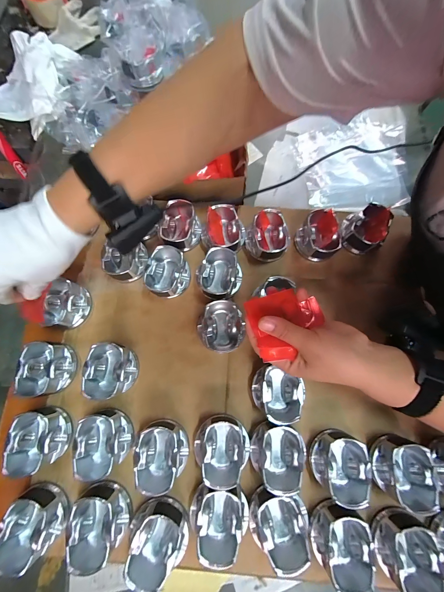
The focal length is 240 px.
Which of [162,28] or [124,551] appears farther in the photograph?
[162,28]

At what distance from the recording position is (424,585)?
0.867 feet

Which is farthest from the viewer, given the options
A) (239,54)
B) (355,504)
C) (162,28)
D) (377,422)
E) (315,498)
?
(162,28)

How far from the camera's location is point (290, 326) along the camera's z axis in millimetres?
244

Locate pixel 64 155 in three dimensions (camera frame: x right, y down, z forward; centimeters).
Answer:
(-32.8, -29.3, 49.7)

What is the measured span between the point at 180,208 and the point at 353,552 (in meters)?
0.52

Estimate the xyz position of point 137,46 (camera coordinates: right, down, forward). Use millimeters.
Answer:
(-145, -428, 408)

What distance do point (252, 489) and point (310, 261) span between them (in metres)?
0.34

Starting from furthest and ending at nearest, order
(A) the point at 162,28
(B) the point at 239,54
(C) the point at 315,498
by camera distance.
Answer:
(A) the point at 162,28 → (C) the point at 315,498 → (B) the point at 239,54

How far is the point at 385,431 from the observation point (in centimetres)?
33.0

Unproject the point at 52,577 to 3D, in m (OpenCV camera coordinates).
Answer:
(-0.236, 0.394, 0.333)

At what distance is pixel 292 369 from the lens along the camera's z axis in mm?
257

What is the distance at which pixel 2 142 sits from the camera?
49.0 centimetres

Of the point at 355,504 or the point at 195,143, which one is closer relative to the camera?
the point at 195,143

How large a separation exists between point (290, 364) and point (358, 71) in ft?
0.84

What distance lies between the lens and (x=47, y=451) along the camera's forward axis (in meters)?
0.29

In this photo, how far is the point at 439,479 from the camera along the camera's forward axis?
0.955 feet

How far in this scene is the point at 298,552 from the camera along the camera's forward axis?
273 mm

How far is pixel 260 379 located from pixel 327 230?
24.9 centimetres

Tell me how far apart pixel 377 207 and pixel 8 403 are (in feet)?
2.07

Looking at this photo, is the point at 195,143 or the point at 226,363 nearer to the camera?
the point at 195,143

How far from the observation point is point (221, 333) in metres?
0.35

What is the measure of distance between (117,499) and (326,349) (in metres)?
0.31
